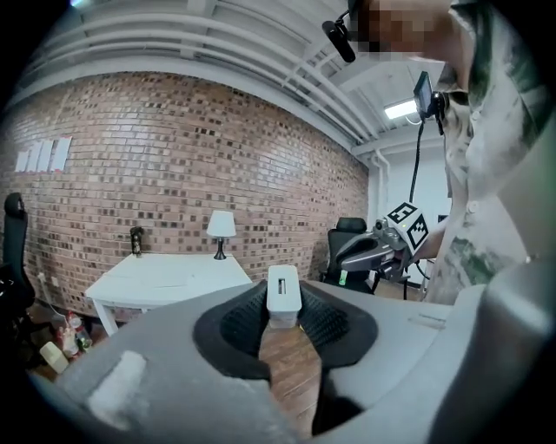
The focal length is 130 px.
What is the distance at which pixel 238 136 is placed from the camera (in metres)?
1.023

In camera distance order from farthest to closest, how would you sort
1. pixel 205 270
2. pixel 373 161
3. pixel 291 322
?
pixel 373 161 > pixel 205 270 > pixel 291 322

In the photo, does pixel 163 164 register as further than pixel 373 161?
No

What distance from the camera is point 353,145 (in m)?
2.065

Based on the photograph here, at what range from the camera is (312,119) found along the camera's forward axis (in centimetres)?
149.6

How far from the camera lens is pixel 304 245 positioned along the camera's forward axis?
1.513 m

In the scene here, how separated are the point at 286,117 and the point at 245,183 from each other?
956 mm

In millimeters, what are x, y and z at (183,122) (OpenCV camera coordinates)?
(-761, -777, 765)

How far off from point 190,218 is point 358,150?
2636 mm

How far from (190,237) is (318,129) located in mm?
1967

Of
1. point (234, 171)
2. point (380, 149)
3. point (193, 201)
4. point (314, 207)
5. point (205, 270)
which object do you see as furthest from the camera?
point (380, 149)

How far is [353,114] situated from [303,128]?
0.789 metres

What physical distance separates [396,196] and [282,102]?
241.6 cm

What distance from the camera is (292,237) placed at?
1.409m

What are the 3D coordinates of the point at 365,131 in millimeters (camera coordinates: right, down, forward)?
(1391, -1425, 1646)

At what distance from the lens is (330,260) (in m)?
1.344

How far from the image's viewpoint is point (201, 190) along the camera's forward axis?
907mm

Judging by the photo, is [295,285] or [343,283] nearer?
[295,285]

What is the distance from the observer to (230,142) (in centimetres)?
99.2

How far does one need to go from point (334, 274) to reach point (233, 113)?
6.232 ft

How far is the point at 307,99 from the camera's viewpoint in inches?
46.41

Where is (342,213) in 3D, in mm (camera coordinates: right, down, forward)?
(998, -89, 1929)

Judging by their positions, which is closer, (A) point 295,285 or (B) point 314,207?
(A) point 295,285
